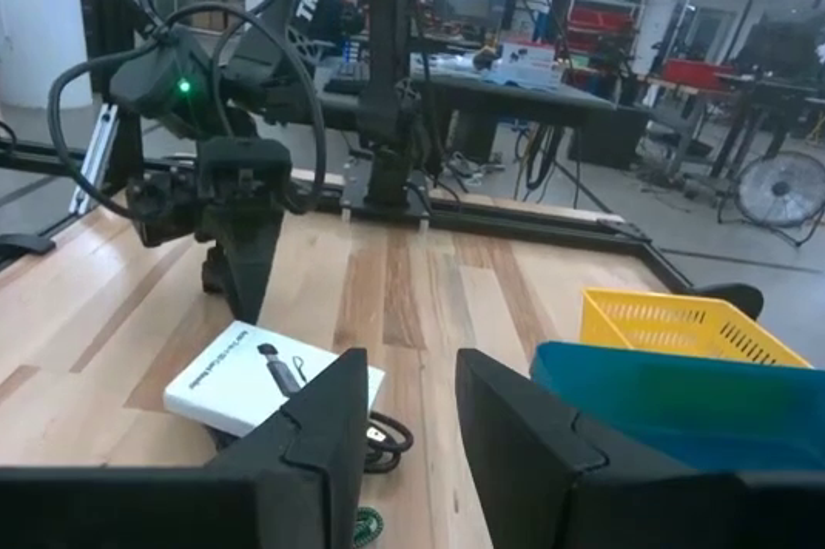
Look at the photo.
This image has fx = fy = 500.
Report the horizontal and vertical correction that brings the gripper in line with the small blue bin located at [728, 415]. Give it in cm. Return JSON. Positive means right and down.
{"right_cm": 27.0, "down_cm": 17.6}
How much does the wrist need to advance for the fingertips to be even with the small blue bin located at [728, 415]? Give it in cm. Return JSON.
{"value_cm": 22.9}
